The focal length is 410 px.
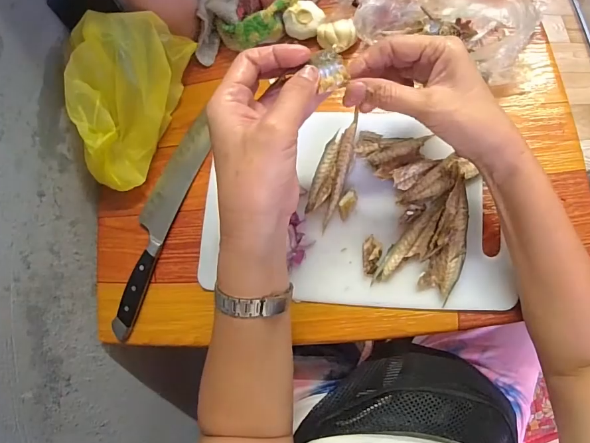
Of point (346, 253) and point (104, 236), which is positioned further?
point (104, 236)

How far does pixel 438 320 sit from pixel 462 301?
0.030 m

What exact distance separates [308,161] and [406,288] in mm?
162

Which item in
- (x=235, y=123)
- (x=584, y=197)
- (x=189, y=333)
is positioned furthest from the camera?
(x=189, y=333)

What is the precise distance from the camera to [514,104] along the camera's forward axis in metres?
0.380

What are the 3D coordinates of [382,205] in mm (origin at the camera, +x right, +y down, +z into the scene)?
(85, -16, 394)

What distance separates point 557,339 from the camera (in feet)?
0.944

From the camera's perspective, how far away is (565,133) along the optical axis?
1.182 ft

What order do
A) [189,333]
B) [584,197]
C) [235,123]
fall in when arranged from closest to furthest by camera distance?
[235,123], [584,197], [189,333]

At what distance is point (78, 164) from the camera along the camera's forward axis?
0.448m

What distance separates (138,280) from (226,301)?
18.2 cm

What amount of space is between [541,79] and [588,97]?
3.048ft

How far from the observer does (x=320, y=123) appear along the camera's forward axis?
0.420m

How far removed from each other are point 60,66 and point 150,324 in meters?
0.317

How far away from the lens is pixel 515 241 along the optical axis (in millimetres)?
306

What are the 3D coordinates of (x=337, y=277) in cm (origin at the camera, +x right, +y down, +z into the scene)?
(4.1, 5.4, 39.6)

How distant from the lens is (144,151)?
0.440 meters

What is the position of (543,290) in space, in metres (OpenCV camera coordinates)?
(0.205, 0.062, 0.294)

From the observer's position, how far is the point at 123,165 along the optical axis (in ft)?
1.430

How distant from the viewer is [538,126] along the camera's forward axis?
36.9 centimetres

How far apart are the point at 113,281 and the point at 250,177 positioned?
0.285m
